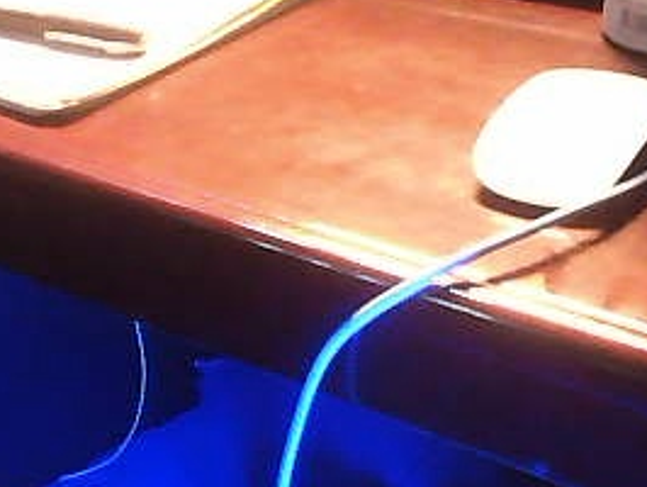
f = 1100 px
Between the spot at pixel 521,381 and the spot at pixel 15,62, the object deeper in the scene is the spot at pixel 15,62.
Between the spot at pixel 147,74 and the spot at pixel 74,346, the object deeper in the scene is the spot at pixel 74,346.
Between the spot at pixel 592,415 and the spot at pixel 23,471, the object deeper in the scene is the spot at pixel 23,471.
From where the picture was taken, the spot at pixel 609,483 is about 34.9cm away.
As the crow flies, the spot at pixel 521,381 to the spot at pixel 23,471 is 118.0cm.
